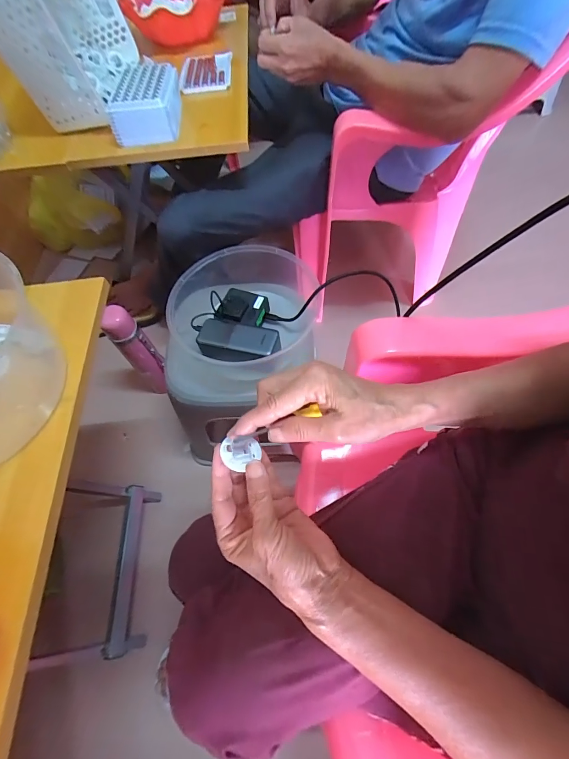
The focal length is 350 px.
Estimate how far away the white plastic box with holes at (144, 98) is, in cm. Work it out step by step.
Edge pixels: (144, 58), (144, 146)
Physical size ≈ 14.1 cm
Apparent size = 146 - 58 = 88 px
Depth = focal length * physical size / apparent size = 350 * 14.1 / 88 = 56.1 cm
